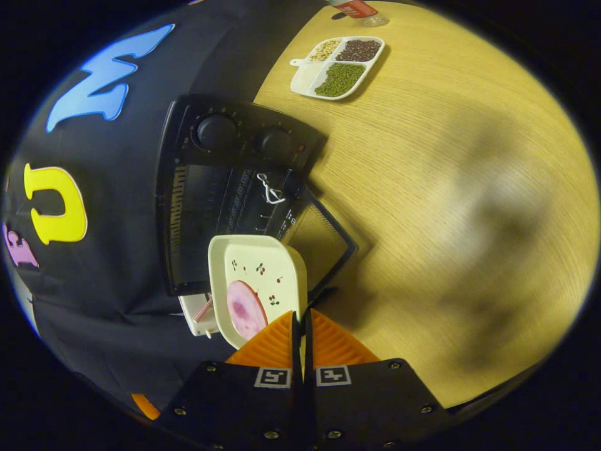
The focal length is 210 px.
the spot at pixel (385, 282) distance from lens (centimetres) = 19
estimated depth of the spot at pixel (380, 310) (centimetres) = 20
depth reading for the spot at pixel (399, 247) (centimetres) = 18
